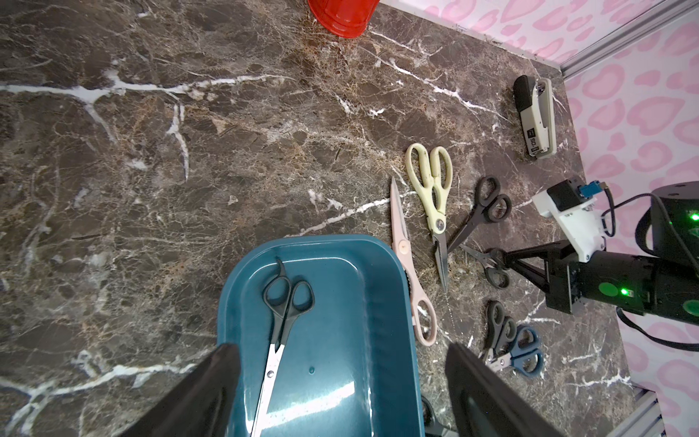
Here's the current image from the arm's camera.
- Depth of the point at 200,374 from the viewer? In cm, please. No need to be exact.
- Estimated at 7 centimetres.
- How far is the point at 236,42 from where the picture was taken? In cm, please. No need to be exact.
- The point at 236,42 sits about 27 centimetres away.
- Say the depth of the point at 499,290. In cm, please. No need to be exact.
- Looks like 38 centimetres.
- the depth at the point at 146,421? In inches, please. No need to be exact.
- Close to 2 inches.
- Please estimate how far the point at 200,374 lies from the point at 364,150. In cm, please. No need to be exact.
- Looks like 29 centimetres.
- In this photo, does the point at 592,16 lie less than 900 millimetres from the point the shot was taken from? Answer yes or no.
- yes
